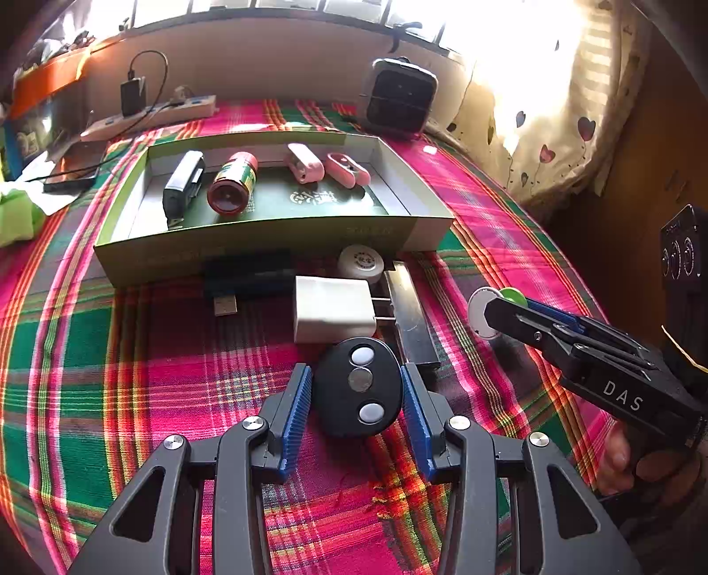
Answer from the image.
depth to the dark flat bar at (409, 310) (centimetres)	15.7
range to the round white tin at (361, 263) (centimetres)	15.7
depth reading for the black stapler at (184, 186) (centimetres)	15.6
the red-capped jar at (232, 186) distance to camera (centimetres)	16.2
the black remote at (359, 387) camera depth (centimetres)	11.3
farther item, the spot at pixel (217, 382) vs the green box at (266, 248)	green box at (266, 248)
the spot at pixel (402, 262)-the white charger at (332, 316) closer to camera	white charger at (332, 316)
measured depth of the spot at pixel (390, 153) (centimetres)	24.6
